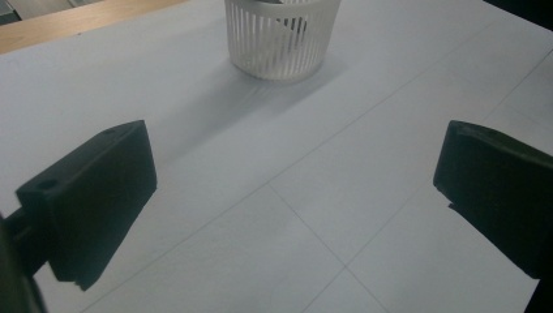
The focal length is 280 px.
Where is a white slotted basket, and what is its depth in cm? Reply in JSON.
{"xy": [279, 33], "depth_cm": 26.6}
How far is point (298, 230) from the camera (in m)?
0.227
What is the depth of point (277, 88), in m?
0.320
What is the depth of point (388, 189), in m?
0.258
